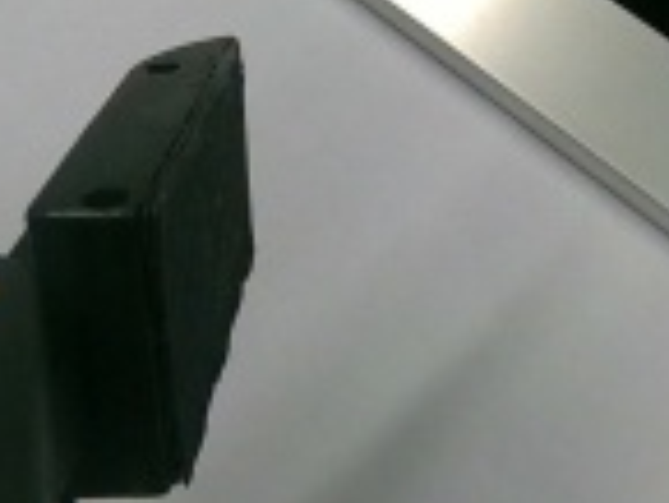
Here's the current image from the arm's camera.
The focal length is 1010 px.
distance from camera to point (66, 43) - 0.18 m
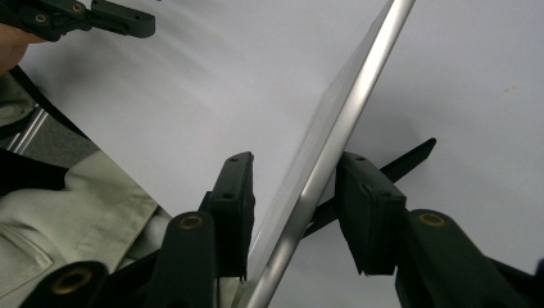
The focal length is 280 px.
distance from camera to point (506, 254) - 0.20 m
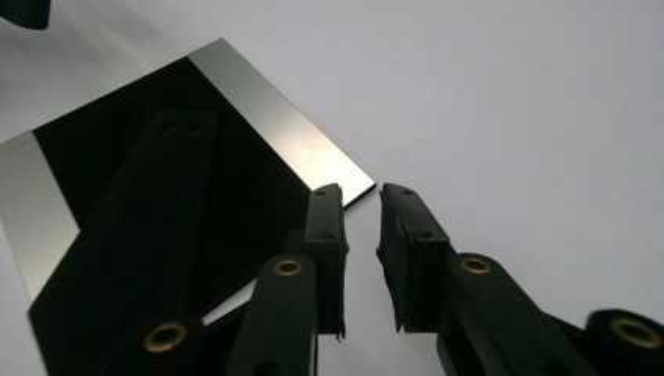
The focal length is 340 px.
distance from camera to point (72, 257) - 0.16 m
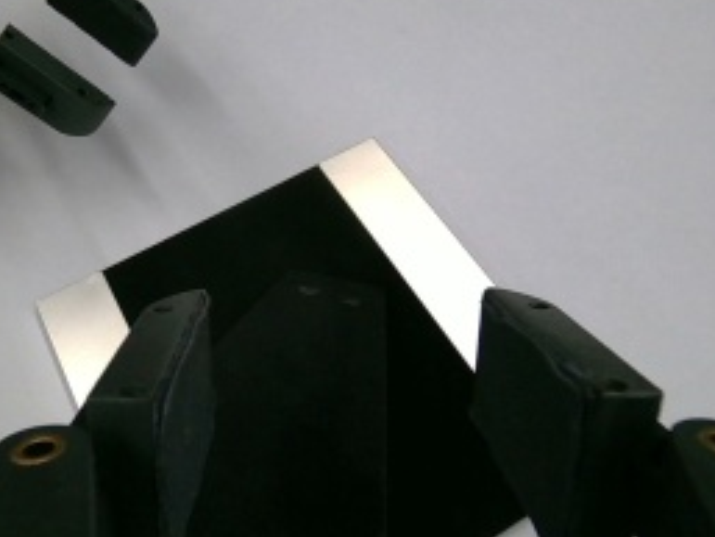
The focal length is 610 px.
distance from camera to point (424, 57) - 0.30 m
